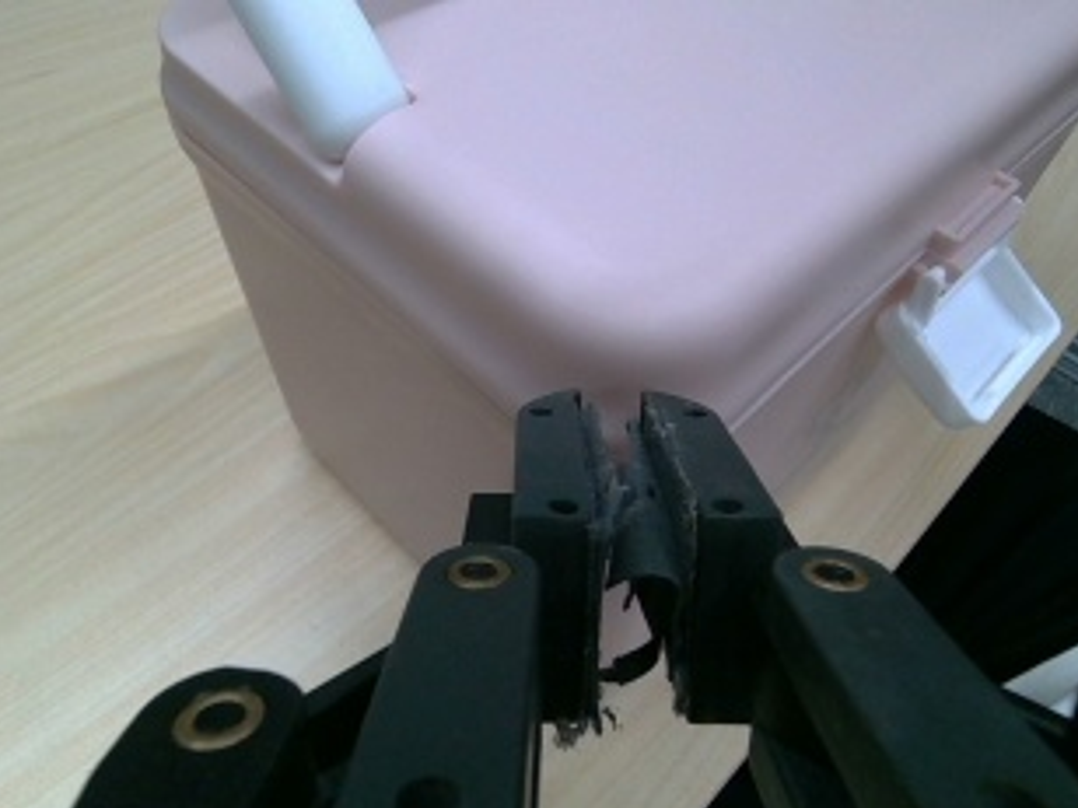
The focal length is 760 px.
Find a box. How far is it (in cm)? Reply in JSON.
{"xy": [663, 183], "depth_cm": 12.7}
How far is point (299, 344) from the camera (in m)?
0.199
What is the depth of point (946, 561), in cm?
34.8
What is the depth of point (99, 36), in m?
0.445
